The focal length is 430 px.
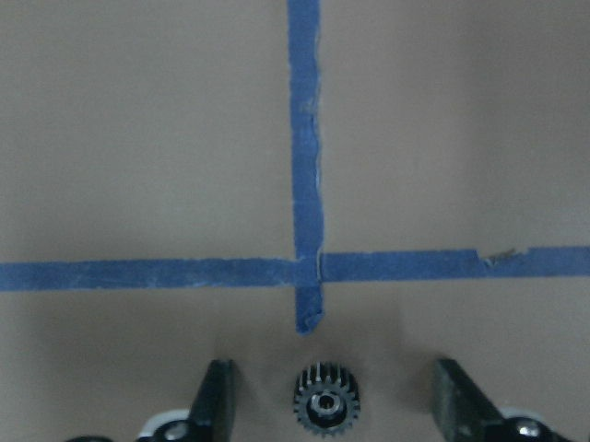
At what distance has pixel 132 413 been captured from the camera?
151 millimetres

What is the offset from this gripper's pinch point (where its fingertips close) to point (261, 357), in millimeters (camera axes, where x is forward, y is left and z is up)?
(-13, 25, 11)

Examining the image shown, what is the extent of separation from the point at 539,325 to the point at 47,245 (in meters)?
0.167

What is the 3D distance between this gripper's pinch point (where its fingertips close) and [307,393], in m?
0.022

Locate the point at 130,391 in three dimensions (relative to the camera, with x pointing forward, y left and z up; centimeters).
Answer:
(15.0, 5.9, -6.0)

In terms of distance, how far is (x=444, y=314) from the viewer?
143mm

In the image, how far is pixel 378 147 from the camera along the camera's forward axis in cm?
13.6

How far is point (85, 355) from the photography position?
0.489 feet

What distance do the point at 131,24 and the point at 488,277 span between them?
14.0 centimetres

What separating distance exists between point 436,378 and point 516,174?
0.072 meters

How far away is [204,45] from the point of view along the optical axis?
0.438 ft

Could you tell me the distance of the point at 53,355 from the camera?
149 mm

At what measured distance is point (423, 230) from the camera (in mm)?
139

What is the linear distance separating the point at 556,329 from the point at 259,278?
100 mm

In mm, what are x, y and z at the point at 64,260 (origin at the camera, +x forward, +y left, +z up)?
(144, 79, -13)

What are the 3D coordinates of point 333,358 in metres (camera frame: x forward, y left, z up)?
(0.146, -0.012, -0.046)

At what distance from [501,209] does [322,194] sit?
58 millimetres

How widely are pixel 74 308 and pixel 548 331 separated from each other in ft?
0.528

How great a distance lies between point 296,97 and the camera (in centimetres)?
13.5

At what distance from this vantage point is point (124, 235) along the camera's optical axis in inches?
5.61

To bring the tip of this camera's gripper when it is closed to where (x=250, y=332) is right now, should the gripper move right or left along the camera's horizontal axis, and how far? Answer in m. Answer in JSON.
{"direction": "left", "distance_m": 0.028}
